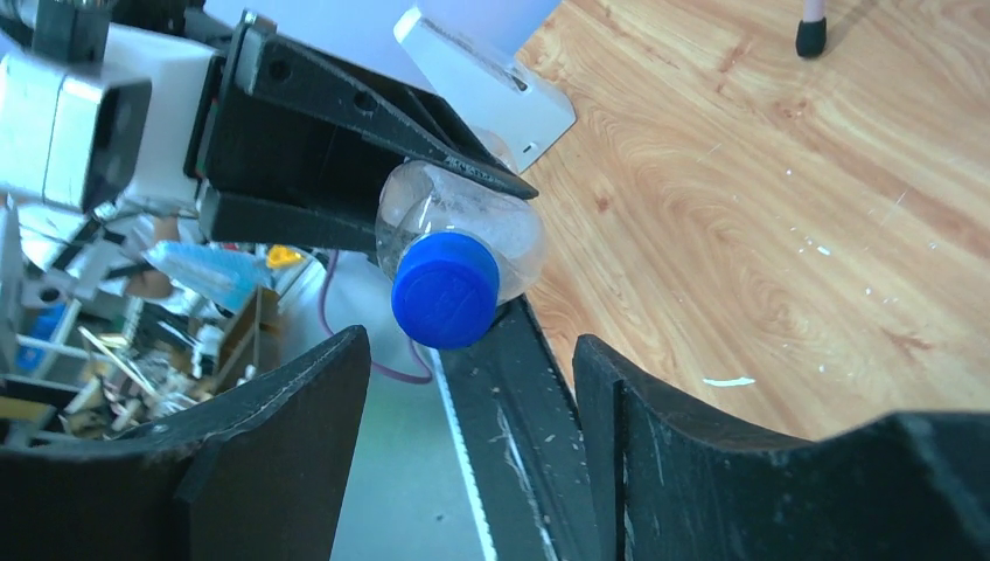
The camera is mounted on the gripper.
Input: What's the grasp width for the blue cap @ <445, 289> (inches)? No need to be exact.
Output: 1 in
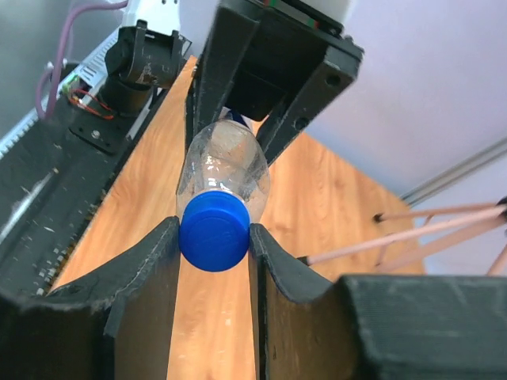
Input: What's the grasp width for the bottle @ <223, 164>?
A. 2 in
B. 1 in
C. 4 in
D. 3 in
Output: A
